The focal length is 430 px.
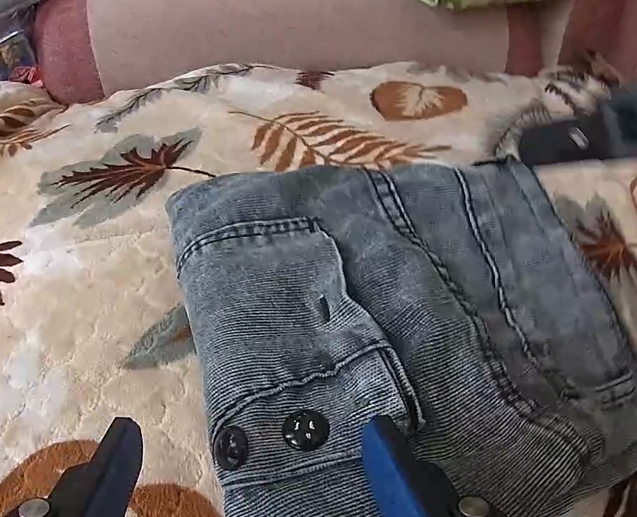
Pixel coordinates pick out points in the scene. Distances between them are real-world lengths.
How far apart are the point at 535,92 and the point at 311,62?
327 mm

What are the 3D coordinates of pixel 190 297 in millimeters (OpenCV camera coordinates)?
(-53, 16, 170)

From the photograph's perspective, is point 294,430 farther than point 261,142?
No

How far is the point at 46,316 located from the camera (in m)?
0.204

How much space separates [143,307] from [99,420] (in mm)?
70

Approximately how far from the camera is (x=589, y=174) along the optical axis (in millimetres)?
366

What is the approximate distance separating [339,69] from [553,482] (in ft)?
1.871

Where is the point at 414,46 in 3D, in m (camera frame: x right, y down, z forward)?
(0.151, -0.315, 0.568)

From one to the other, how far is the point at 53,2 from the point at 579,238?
26.36 inches

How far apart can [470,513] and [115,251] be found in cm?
24.3

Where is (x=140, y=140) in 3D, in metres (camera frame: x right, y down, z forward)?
(-0.160, -0.114, 0.362)

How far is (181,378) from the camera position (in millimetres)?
186

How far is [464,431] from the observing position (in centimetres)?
11.9

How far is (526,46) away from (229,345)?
741mm

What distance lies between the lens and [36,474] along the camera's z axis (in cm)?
13.7

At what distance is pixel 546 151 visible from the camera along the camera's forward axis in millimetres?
149

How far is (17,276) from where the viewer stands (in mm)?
225

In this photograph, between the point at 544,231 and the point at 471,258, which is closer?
the point at 471,258

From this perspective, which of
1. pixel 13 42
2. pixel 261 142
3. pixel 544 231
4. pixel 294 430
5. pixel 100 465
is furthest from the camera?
pixel 13 42

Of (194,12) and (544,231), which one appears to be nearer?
(544,231)

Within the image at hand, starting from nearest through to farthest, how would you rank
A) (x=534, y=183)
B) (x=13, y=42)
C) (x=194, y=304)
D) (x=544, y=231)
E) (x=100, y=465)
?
(x=100, y=465) < (x=194, y=304) < (x=544, y=231) < (x=534, y=183) < (x=13, y=42)

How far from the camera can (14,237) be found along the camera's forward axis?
255mm

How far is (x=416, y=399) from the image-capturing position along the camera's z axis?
121 mm
